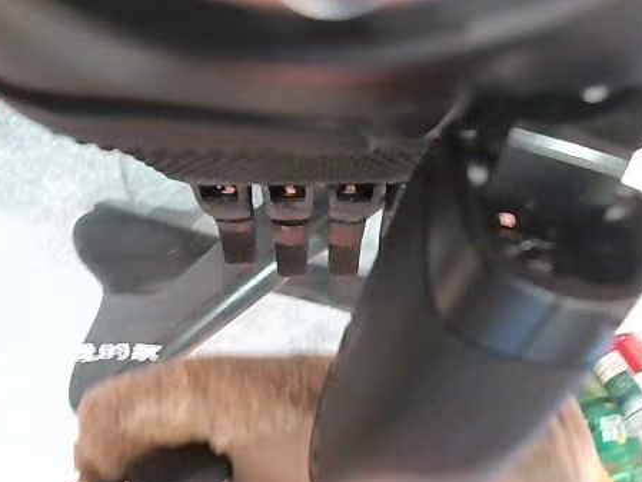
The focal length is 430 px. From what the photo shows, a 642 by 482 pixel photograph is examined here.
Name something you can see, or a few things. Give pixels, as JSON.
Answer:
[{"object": "cloth", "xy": [233, 416]}]

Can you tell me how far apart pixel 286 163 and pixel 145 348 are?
433 mm

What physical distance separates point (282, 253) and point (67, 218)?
69.9cm

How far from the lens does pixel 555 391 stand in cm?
6.0

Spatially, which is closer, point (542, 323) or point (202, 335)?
point (542, 323)

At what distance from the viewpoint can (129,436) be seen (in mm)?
167

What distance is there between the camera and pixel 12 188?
68.4cm

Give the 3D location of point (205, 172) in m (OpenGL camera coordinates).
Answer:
(-0.021, 0.012, -0.083)

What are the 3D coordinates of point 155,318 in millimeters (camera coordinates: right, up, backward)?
(-169, -80, -438)

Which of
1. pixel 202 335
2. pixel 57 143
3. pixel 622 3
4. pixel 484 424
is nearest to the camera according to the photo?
pixel 622 3

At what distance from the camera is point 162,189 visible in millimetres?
725

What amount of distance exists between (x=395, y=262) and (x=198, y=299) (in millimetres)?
398

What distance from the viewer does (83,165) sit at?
0.678 metres

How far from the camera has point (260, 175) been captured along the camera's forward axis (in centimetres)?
8.4

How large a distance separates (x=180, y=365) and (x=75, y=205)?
64.3 cm

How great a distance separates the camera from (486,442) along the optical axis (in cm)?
6.8

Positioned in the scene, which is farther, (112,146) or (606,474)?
(606,474)

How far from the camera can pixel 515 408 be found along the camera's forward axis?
0.063 meters
